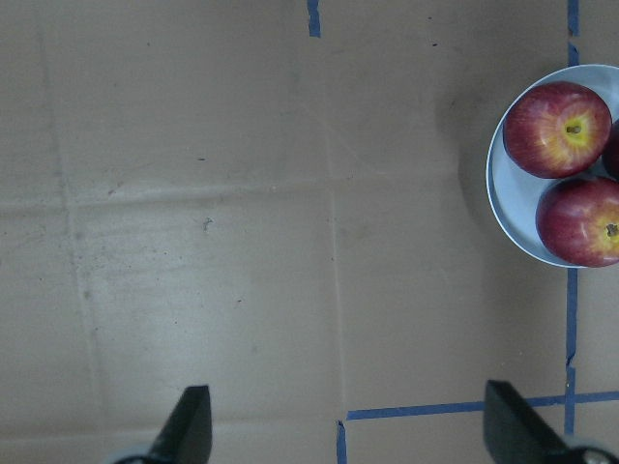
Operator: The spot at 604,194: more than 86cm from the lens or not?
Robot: No
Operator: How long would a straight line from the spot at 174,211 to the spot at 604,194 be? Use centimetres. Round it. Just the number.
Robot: 38
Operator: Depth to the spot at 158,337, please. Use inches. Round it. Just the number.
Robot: 18
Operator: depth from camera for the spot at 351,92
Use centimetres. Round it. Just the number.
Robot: 41
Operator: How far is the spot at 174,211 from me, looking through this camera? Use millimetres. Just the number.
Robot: 429
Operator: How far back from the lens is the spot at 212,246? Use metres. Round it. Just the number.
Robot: 0.43
